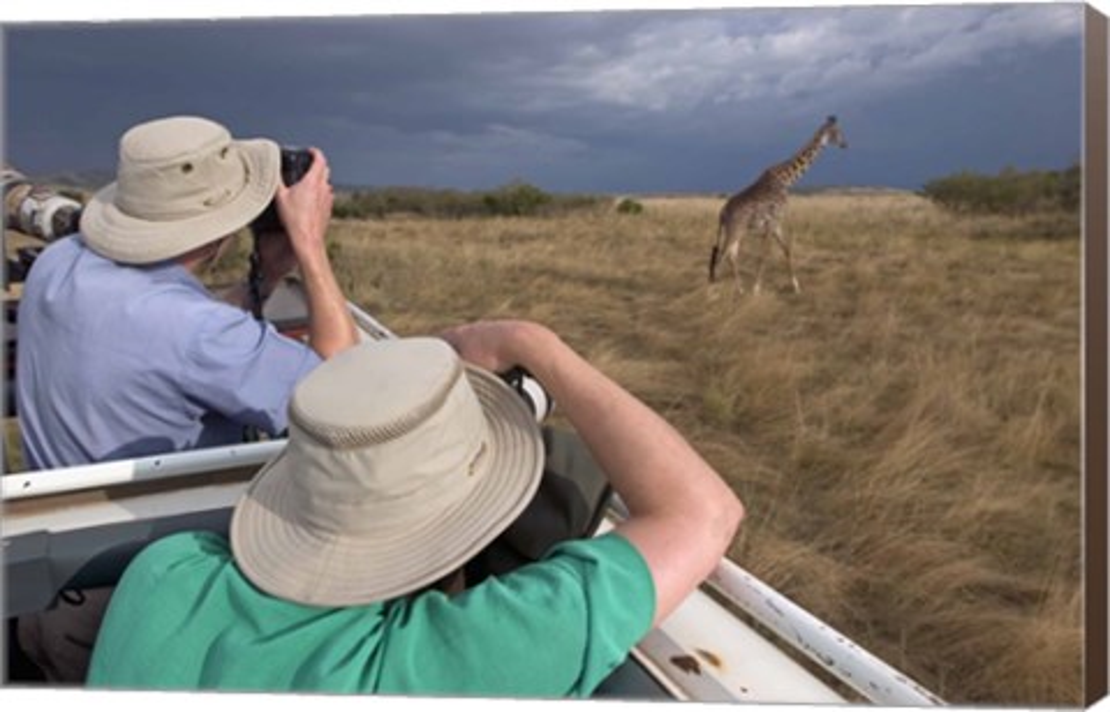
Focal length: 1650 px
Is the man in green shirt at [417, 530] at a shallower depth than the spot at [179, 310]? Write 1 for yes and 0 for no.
1
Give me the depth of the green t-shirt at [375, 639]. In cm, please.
168.6 cm
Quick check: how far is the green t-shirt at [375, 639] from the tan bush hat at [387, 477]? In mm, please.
167 mm
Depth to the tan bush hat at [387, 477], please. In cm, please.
171.7 cm
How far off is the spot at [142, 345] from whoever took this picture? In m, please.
2.286 m
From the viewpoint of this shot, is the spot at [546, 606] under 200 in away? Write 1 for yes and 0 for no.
1
